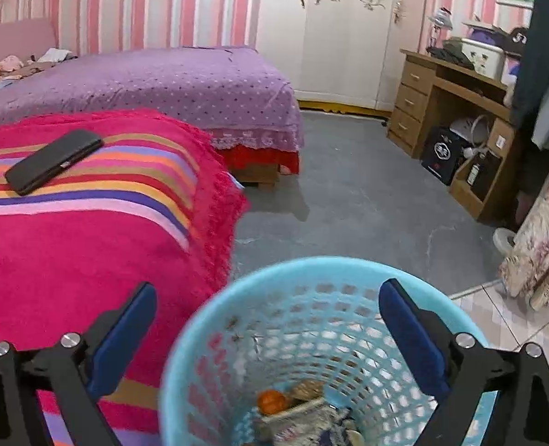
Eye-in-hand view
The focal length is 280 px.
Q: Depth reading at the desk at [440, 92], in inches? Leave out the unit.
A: 59.2
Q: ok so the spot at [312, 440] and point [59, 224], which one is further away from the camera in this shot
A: spot at [312, 440]
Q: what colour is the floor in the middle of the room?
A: grey
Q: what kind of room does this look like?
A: it looks like a bedroom with beds in it.
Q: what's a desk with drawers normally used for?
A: it's for working or writing at and storing things.
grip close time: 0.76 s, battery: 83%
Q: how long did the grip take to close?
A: 0.76 s
